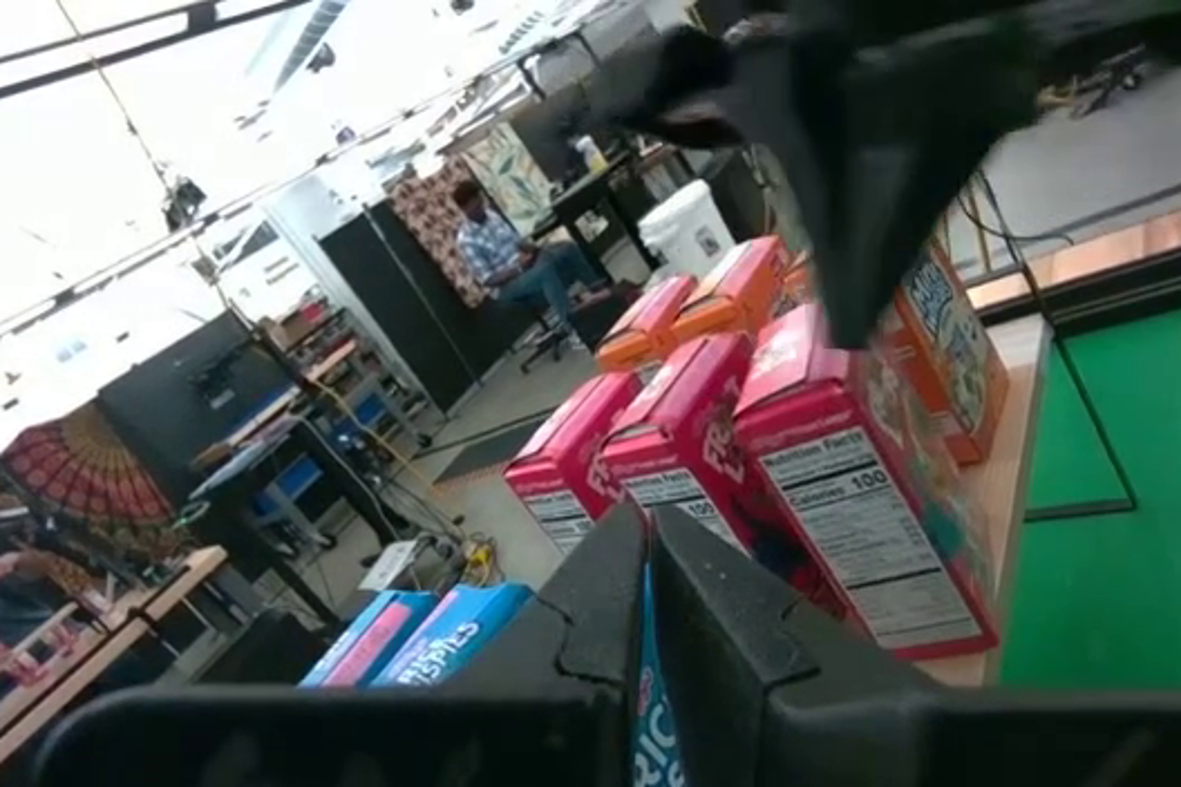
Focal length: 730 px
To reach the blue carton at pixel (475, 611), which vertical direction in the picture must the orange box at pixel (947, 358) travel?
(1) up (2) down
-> (2) down
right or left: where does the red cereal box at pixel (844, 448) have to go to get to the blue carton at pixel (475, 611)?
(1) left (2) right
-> (1) left
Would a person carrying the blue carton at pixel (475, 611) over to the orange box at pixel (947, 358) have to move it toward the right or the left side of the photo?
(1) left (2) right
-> (2) right
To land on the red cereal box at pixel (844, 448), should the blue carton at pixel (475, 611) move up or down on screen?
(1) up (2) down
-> (1) up
